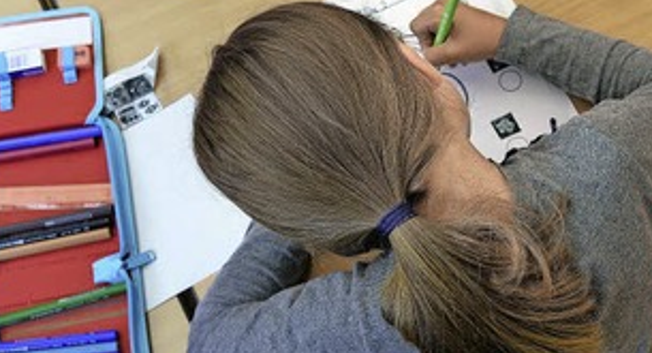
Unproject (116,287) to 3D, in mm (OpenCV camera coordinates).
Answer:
(-218, 118, 1084)

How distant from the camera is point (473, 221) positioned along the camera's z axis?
764mm

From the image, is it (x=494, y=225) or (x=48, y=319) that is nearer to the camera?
(x=494, y=225)

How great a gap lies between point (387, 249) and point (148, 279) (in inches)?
13.7

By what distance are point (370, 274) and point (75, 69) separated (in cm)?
48

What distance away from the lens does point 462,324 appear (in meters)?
0.75

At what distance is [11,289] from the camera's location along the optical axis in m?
1.10

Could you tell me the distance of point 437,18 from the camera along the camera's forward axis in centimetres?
109

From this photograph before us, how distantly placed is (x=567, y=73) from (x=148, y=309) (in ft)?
1.69

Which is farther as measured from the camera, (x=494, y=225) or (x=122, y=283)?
(x=122, y=283)

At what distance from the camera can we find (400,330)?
2.65ft

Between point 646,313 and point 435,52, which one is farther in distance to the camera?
point 435,52

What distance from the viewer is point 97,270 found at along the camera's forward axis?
1.08 m

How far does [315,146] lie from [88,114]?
458mm

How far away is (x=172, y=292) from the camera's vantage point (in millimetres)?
1092

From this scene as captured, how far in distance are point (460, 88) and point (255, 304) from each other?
13.2 inches

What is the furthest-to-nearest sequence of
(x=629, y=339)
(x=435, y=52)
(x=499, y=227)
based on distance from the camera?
(x=435, y=52), (x=629, y=339), (x=499, y=227)

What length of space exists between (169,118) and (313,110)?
404 millimetres

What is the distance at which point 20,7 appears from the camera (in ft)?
4.00

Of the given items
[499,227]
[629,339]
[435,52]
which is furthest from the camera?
[435,52]

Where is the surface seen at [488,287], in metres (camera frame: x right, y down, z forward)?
(0.12, 0.08, 0.74)

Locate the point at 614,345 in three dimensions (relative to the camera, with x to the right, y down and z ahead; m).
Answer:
(0.26, 0.15, 0.88)

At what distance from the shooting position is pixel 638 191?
884 millimetres
